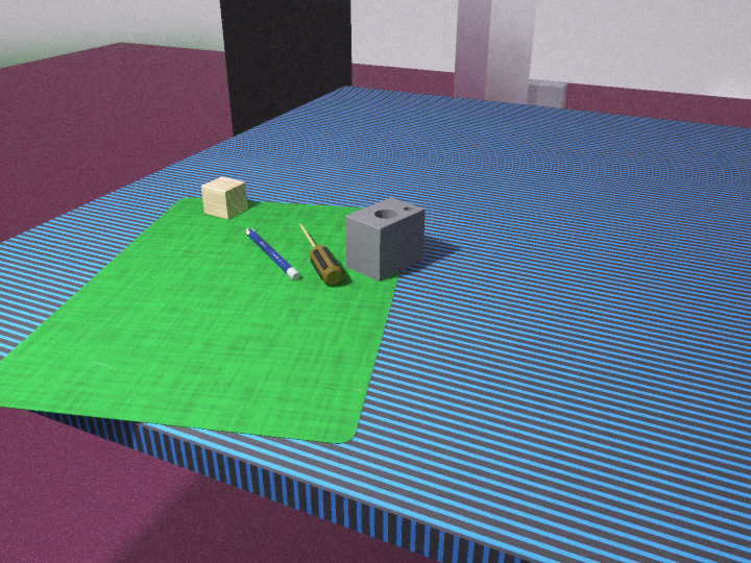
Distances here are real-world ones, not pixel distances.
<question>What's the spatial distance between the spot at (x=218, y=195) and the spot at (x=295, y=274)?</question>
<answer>0.179 metres</answer>
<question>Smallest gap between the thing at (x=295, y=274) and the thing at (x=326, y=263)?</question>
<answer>0.015 metres</answer>
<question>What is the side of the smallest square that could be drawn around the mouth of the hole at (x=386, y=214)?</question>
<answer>0.022 metres</answer>
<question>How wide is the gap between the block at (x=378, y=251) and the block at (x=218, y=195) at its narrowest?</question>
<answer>0.178 metres</answer>
